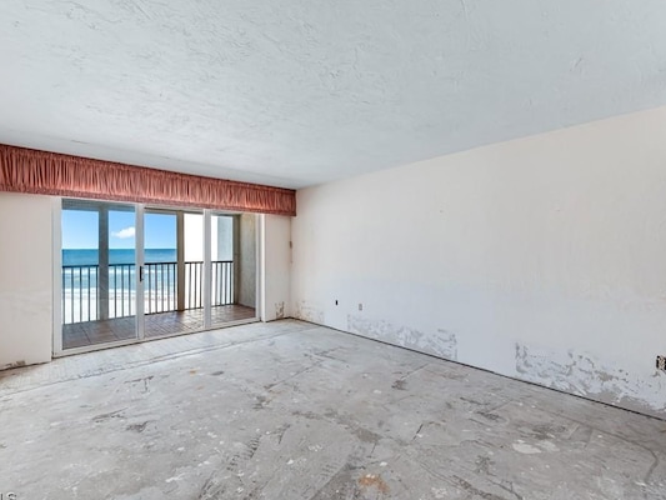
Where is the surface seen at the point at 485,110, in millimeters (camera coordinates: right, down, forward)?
(1224, -1121, 2759)

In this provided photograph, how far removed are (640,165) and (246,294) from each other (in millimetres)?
6107

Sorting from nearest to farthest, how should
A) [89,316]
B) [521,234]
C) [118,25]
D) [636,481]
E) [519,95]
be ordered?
[118,25]
[636,481]
[519,95]
[521,234]
[89,316]

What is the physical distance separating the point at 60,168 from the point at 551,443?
5.30 meters

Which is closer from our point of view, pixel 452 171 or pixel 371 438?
pixel 371 438

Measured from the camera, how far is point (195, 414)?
8.82 ft

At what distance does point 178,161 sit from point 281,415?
3.20 m

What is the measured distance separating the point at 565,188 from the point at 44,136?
4.96m

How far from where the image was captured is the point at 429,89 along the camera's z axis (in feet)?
7.82

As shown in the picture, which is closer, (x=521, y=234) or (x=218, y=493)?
(x=218, y=493)

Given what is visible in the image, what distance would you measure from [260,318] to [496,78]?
4998 millimetres

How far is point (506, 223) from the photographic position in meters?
3.56

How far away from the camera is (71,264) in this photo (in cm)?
454

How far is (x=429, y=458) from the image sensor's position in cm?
214

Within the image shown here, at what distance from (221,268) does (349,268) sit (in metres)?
2.94

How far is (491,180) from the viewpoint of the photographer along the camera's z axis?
3.66 m

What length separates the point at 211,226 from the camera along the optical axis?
5.41m

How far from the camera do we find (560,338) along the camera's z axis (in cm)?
321

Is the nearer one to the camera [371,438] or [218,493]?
[218,493]

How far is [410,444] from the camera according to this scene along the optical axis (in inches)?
90.2

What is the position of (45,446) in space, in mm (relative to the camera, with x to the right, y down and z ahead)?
(-1880, 1286, 2234)

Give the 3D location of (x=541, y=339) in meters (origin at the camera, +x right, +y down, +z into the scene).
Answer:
(2.00, 0.86, 3.32)

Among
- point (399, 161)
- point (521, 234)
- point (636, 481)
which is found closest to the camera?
point (636, 481)
